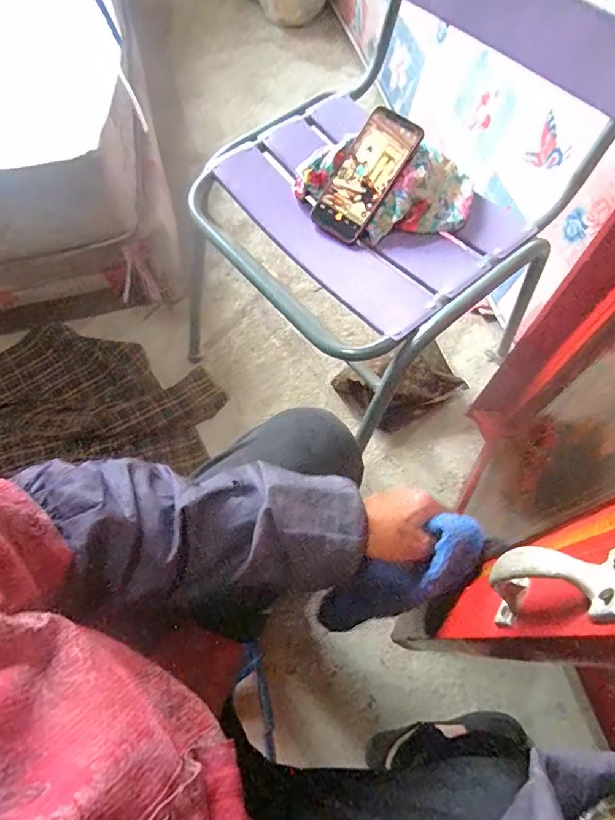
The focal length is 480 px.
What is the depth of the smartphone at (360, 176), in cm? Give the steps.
Edges: (403, 117), (329, 234)
Physical size parallel to the image plane ≈ 18.2 cm
Apparent size = √((403 − 329)² + (234 − 117)²) = 138 px
Distance = focal length × physical size / apparent size = 480 × 18.2 / 138 = 63.3 cm
